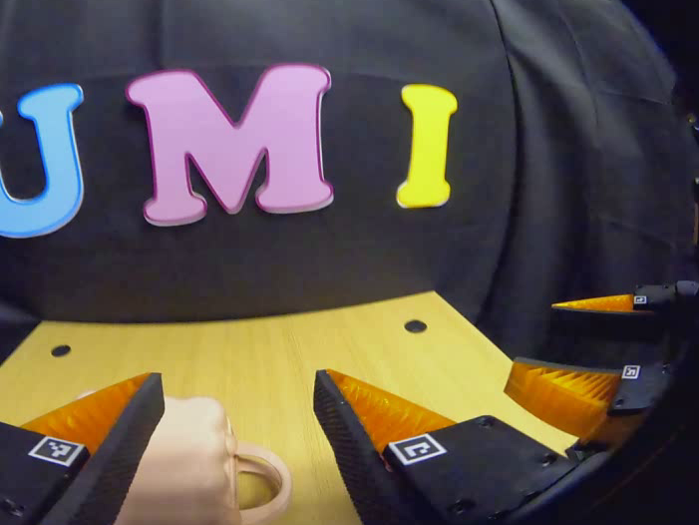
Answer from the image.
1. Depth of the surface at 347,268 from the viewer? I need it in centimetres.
67.6 centimetres
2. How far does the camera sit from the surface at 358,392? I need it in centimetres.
12.0 centimetres
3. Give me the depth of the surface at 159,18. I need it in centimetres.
30.8 centimetres
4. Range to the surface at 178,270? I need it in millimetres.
551 millimetres
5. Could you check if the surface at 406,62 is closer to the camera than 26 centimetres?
no
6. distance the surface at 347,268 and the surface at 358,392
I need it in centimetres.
55.7 centimetres
